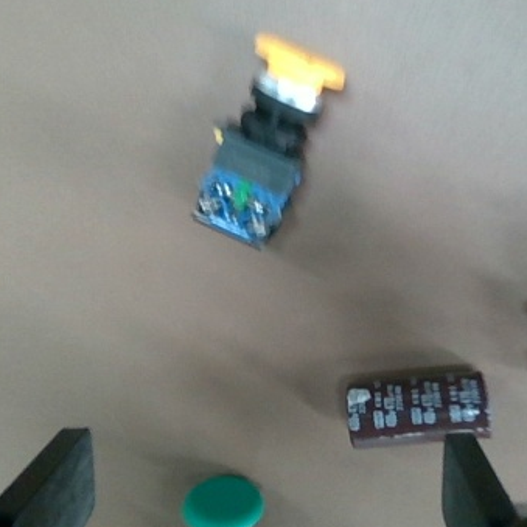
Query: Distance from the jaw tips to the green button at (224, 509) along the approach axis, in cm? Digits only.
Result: 10.9
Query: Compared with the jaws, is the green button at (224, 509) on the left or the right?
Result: left
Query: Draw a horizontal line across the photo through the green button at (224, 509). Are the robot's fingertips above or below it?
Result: above
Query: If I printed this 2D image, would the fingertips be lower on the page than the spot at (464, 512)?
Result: no
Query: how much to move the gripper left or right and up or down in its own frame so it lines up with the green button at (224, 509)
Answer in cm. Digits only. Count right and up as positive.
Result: -3.0, -8.5
